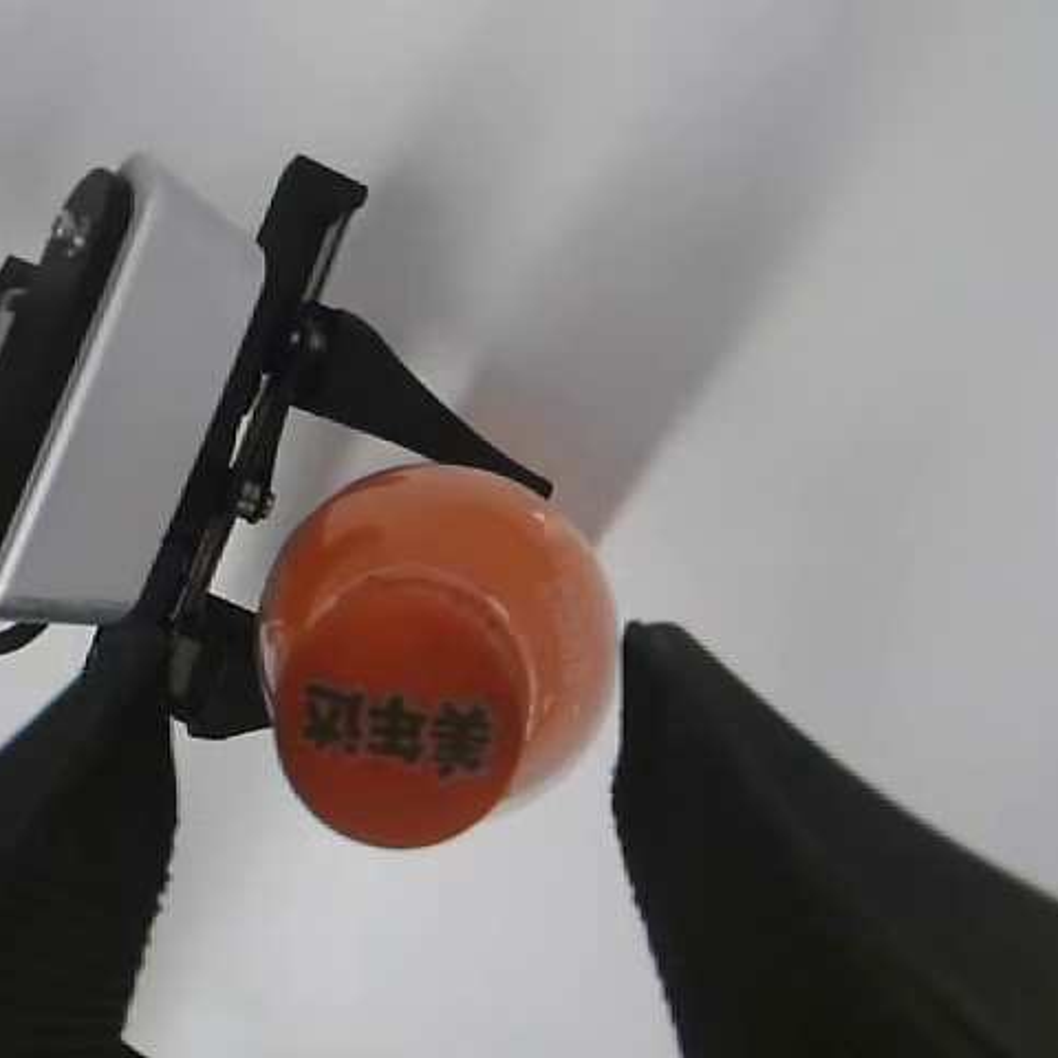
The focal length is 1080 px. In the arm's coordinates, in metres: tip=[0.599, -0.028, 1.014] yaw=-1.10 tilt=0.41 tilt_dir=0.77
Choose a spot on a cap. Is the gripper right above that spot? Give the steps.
Cap: pixel (393, 719)
Going straight down, the gripper lands at: (397, 716)
Offset right in the picture ≈ -0.001 m
Offset up in the picture ≈ 0.000 m
Picture right, in the arm's axes = (cos(yaw), sin(yaw)) = (cos(-1.10), sin(-1.10)) = (0.454, -0.891)
Picture up, in the arm's axes = (-sin(yaw), cos(yaw)) = (0.891, 0.454)
Move = offset right * picture right + offset up * picture up = -0.001 * (0.454, -0.891) + 0.000 * (0.891, 0.454) = (0.000, 0.001) m
Goal = tip + move = (0.599, -0.028) + (0.000, 0.001) = (0.599, -0.027) m
Distance to move = sqrt(0.000^2 + 0.001^2) = 0.001 m
Lined up (within 0.02 m)? 0.001 < 0.02, so yes
